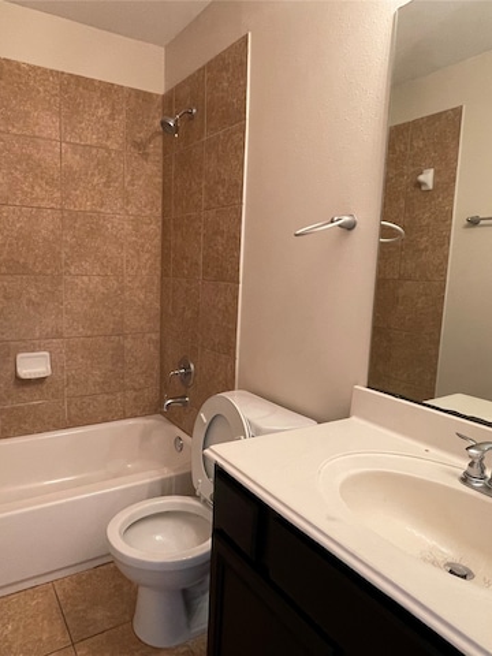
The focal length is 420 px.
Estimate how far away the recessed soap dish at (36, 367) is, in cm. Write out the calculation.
Edges: (15, 366), (51, 366)
Real size ≈ 18.6 cm
Size in the image = 51 - 15 = 36 px
Distance = focal length × real size / size in the image = 420 × 18.6 / 36 = 217.0 cm
